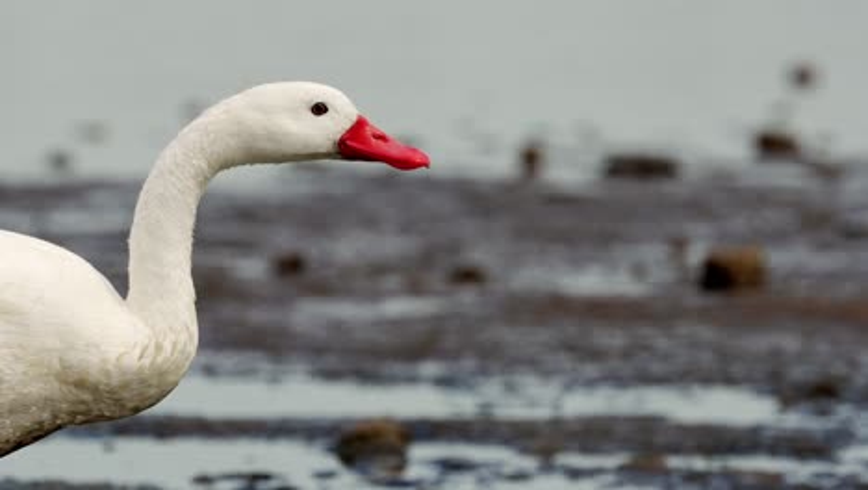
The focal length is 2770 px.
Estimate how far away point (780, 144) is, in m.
21.469
